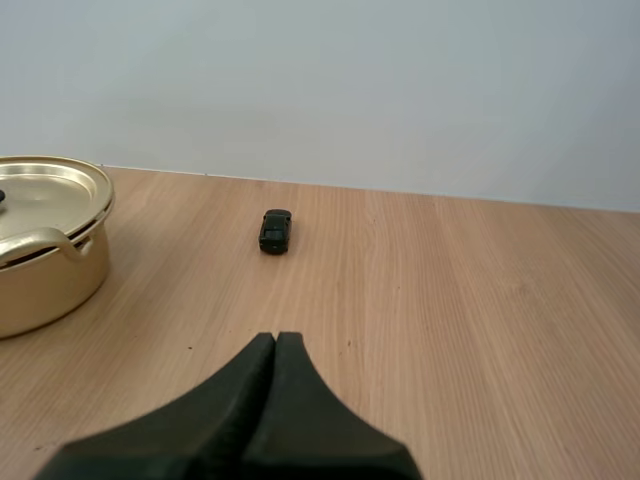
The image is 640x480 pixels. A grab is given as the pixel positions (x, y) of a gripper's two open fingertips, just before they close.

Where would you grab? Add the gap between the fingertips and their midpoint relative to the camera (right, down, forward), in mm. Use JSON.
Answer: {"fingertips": [[252, 233], [301, 235]], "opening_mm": 49, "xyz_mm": [-45, -10, 386]}

